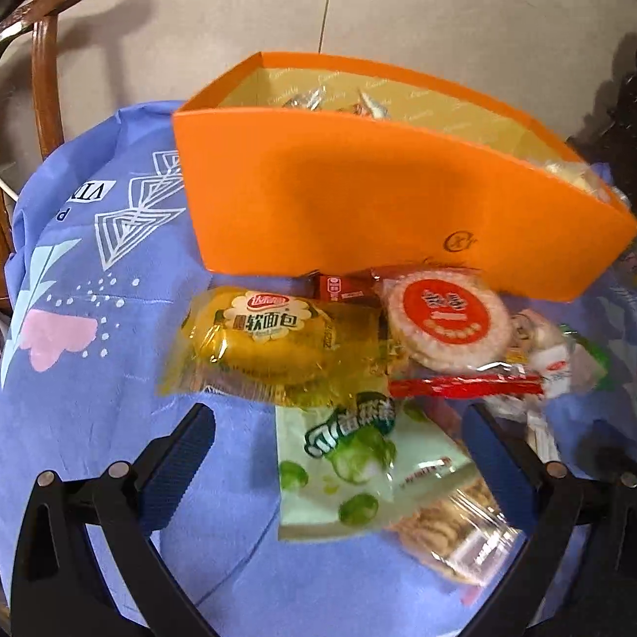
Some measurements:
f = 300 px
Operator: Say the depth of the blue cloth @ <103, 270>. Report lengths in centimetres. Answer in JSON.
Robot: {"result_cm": 18.4}
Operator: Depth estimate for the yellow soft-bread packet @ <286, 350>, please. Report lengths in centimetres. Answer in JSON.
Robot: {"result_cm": 13.2}
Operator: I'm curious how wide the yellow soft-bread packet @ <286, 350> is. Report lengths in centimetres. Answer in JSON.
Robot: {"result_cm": 5.2}
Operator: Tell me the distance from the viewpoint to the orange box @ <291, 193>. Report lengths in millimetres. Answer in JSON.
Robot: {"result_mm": 140}
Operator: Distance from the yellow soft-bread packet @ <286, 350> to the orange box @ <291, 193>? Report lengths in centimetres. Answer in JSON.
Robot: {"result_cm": 7.8}
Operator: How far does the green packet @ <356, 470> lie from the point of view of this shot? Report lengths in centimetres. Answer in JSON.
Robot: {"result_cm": 12.3}
